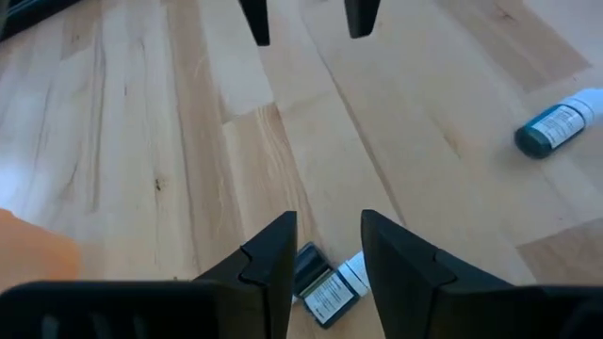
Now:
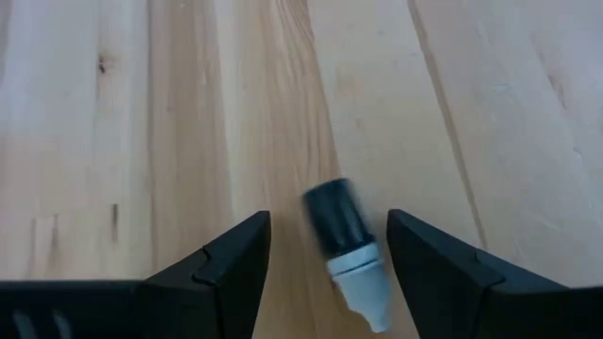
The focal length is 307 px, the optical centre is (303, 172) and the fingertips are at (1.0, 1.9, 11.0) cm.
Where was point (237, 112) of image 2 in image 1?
[246, 200]
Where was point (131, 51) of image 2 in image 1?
[174, 173]
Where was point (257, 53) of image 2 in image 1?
[254, 158]
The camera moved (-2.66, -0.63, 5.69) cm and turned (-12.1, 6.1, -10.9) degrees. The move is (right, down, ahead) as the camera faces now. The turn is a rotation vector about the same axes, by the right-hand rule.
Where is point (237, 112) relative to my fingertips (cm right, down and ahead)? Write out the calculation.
In image 1: (246, 200)
Lens distortion: small
Corrected for the turn = (246, 200) rotated by (12.1, -6.1, 10.9) degrees = (213, 120)
Shift in x = 213 - 237 = -24 px
Pixels from centre = 213 - 303 = -90 px
Depth = (focal length × move right - pixels from centre × move ahead) / shift = (307 × (-2.66) - (-90) × 5.69) / (-24) = (-816.62 - (-512.1)) / (-24) = -304.52 / (-24) = 12.7 cm
Right of the camera = (x - centre x) × depth / focal length = (237 - 303) × 12.7 / 307 = -2.7 cm
Down from the camera = (y - centre y) × depth / focal length = (112 - 172) × 12.7 / 307 = -2.5 cm
From the fingertips = (right, down, depth) - fingertips = (-2.7, -2.5, 12.7) - (1.0, 1.9, 11.0) = (-3.7, -4.4, 1.7) cm
Between the fingers? no
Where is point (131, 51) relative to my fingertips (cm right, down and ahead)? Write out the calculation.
In image 1: (174, 173)
Lens distortion: small
Corrected for the turn = (174, 173) rotated by (12.1, -6.1, 10.9) degrees = (138, 76)
Shift in y = 76 - 51 = 25 px
Pixels from centre = 76 - 172 = -96 px
Depth = (focal length × move down - pixels from centre × move ahead) / shift = (307 × (-0.63) - (-96) × 5.69) / 25 = (-193.41 - (-546.24)) / 25 = 352.83 / 25 = 14.1 cm
Right of the camera ≈ -8.0 cm
Down from the camera ≈ -5.7 cm
From the fingertips = (right, down, depth) - fingertips = (-8.0, -5.7, 14.1) - (1.0, 1.9, 11.0) = (-9.0, -7.6, 3.1) cm
Between the fingers? no
